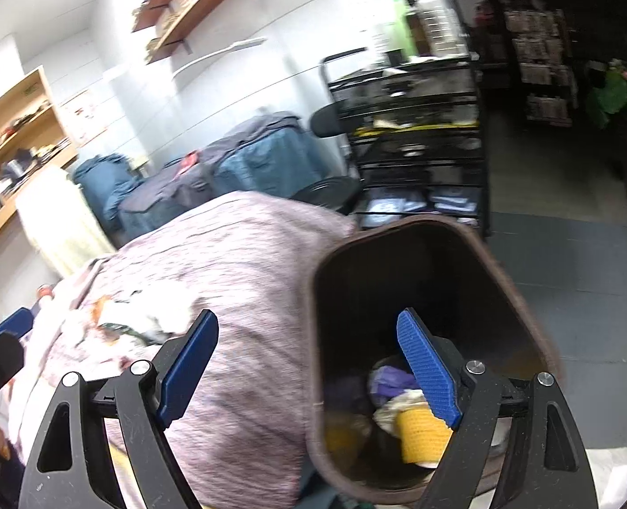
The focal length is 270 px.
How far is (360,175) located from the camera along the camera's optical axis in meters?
0.72

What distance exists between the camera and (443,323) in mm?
413

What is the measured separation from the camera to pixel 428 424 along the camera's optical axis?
0.32 m

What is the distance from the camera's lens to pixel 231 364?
20.8cm

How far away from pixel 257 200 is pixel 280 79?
1.03 m

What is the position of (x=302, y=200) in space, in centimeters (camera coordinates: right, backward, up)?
(-4.0, -100.1, 20.3)

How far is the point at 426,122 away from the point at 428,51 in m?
0.17

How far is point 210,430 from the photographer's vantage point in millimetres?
161

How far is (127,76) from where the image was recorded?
5.636 ft

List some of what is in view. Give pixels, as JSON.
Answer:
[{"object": "yellow foam net", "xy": [418, 436]}]

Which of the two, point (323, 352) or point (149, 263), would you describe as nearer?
point (323, 352)

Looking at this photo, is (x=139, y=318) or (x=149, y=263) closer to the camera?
(x=139, y=318)

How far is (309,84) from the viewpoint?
107.3 centimetres

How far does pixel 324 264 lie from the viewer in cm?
33.8

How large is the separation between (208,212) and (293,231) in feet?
0.60

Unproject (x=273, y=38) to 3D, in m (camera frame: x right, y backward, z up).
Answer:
(-0.183, -0.961, 1.001)

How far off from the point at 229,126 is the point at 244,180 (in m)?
0.88

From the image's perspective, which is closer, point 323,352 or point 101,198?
point 323,352
